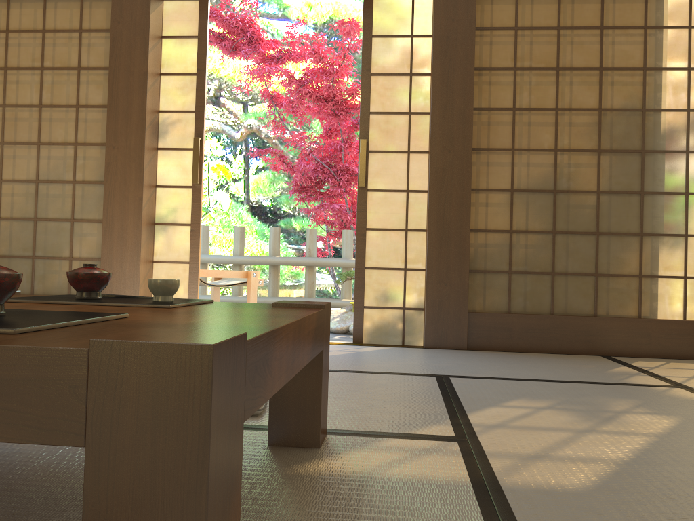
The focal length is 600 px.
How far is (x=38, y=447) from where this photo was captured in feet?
4.58

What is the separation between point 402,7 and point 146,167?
76.6 inches

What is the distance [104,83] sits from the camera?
393cm

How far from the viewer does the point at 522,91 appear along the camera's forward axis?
369 cm

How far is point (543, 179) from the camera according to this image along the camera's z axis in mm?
3661

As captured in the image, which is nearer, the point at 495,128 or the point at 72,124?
the point at 495,128

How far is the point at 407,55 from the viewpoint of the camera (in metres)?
3.87

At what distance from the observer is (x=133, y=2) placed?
12.6ft

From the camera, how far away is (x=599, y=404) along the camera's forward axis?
82.3 inches

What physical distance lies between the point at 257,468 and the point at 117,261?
2830 millimetres

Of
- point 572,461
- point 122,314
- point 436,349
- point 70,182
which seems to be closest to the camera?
point 122,314

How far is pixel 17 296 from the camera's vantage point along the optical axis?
1580 mm

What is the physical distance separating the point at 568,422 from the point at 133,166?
9.97ft

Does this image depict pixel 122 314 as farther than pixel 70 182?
No

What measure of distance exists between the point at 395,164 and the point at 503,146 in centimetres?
67

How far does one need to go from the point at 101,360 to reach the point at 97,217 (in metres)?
3.59

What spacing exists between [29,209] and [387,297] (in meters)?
2.42

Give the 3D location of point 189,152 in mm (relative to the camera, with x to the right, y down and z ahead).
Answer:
(-1044, -716, 3984)

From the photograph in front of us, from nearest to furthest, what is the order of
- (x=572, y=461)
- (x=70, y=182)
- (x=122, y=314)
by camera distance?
(x=122, y=314)
(x=572, y=461)
(x=70, y=182)

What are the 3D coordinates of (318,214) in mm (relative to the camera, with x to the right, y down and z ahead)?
(-336, -546, 7178)

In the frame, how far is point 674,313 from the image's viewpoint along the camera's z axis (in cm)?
357

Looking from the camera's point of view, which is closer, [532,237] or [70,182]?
[532,237]

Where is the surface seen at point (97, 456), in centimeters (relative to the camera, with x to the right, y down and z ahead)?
(-25, 20, 61)
